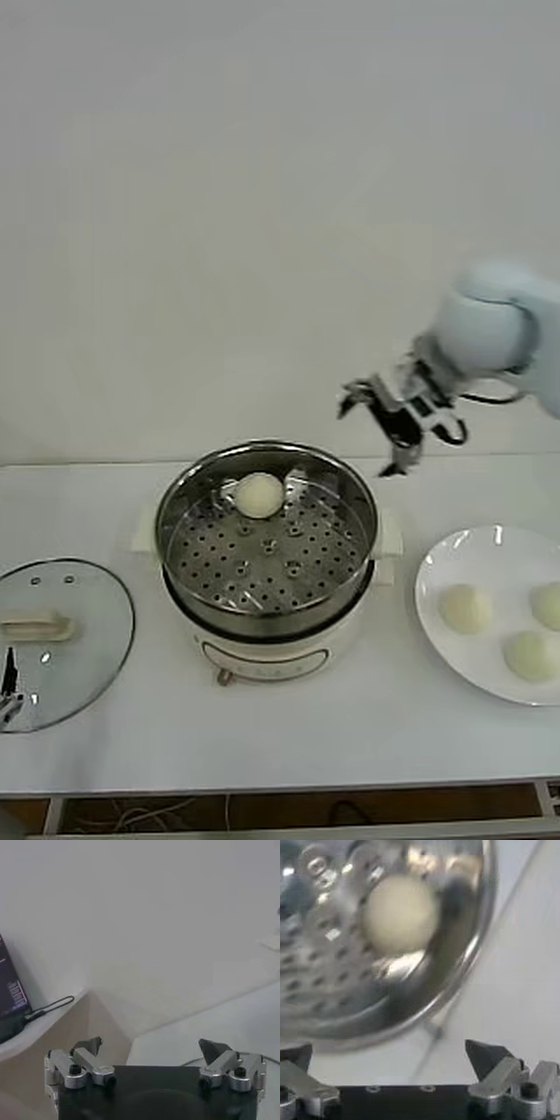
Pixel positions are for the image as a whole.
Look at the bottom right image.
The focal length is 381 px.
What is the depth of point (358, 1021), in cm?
33.3
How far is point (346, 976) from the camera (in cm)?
35.7
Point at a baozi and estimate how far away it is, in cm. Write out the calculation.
Position in the image: (402, 909)
Opposite edges: (400, 875), (400, 953)
Apparent size = 953 - 875 = 78 px
Physical size ≈ 7.3 cm
Distance from the camera = focal length · physical size / apparent size = 381 · 7.3 / 78 = 35.7 cm
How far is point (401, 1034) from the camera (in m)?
0.304
